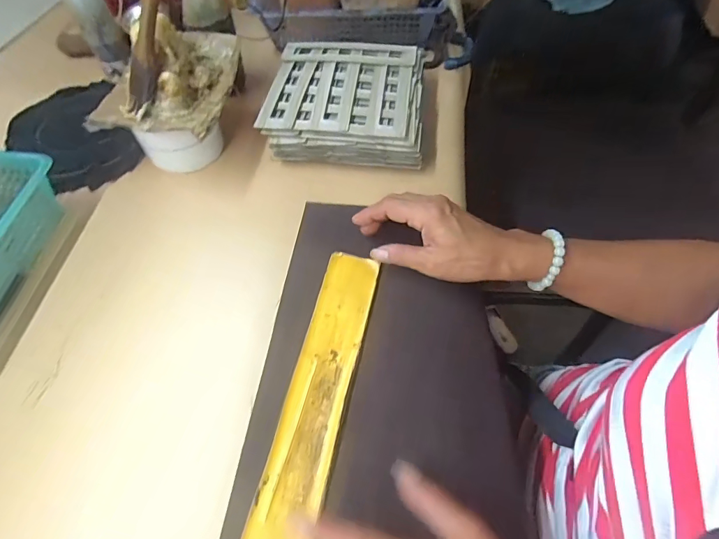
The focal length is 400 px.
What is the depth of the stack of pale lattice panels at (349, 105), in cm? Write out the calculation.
Edges: (254, 123), (422, 123)
Physical size ≈ 19.2 cm
Apparent size = 422 − 254 = 168 px
Depth = focal length × physical size / apparent size = 400 × 19.2 / 168 = 45.7 cm
